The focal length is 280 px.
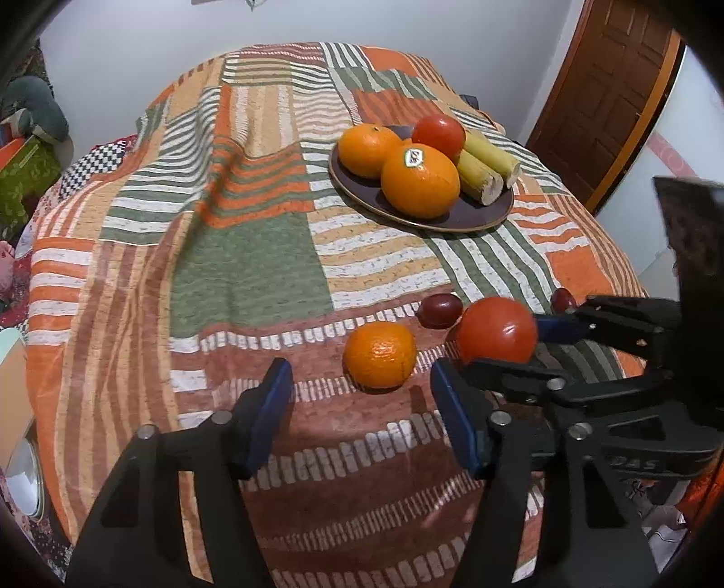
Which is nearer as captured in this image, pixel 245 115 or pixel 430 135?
pixel 430 135

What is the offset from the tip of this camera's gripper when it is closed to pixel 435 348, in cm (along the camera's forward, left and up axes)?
(3.0, -4.4, 0.1)

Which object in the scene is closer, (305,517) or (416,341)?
(305,517)

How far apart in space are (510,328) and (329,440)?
4.14 inches

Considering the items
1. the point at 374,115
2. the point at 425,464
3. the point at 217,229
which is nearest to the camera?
the point at 425,464

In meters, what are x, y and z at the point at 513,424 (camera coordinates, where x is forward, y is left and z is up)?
(0.069, -0.046, -0.040)

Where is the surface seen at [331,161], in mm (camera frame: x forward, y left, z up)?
(247, 30, 126)

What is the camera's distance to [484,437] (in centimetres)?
6.8

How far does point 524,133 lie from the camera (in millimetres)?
1738

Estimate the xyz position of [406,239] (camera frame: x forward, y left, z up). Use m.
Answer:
(0.211, -0.033, 0.041)

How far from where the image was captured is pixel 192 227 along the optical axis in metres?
0.176

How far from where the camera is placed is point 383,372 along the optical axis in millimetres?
128

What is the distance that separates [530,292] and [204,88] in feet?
1.629

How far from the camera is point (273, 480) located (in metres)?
0.101

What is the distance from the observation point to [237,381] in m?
0.130

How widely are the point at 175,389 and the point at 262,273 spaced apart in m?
0.095

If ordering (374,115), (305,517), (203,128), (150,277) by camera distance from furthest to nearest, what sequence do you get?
(374,115)
(203,128)
(150,277)
(305,517)

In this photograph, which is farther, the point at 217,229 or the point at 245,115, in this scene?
the point at 245,115

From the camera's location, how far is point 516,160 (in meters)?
0.231

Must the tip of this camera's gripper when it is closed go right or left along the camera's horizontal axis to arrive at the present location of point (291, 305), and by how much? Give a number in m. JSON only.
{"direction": "left", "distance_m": 0.044}

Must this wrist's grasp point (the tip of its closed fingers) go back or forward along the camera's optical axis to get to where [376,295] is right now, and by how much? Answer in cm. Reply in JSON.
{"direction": "forward", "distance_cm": 4.9}

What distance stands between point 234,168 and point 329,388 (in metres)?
0.229

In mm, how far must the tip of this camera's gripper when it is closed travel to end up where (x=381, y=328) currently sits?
21

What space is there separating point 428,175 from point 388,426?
0.557 ft

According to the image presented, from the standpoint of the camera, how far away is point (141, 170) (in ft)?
0.711

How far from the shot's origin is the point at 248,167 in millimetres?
256

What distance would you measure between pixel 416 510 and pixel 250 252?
19.2 cm
